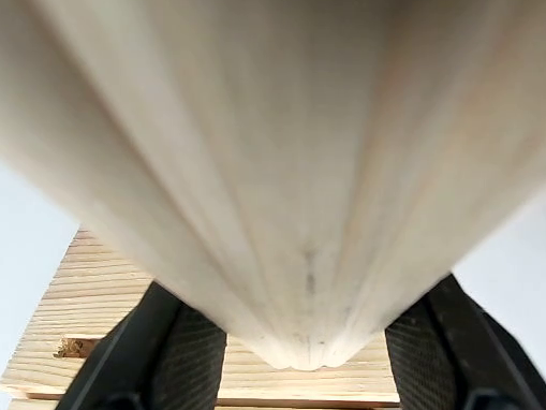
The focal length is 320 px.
camera-to-pixel (289, 148) distance (centimetres): 4.1
measured depth of pixel (365, 297) (centimetres): 6.3
depth order pixel (28, 404) vs pixel (28, 92) - farther: pixel (28, 404)
measured distance pixel (289, 148) to pixel (232, 299) (centimetres): 3.7
pixel (79, 349) distance from lens (centimetres): 19.1
camera range to pixel (456, 289) (centimetres): 6.3
pixel (232, 299) camera depth (centimetres): 6.6
